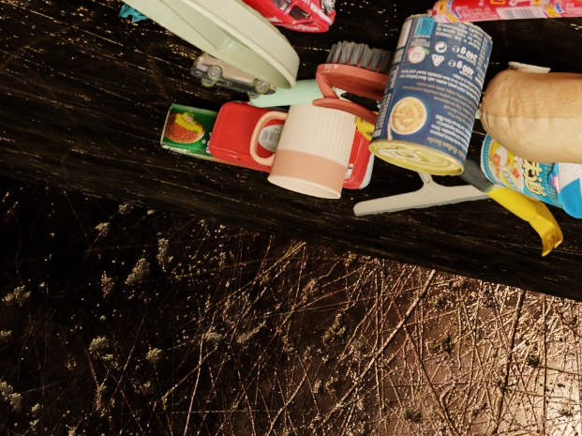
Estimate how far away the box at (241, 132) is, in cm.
106.6
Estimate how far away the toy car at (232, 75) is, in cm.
90.7
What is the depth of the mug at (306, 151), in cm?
98.3
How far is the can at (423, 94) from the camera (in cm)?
67.7
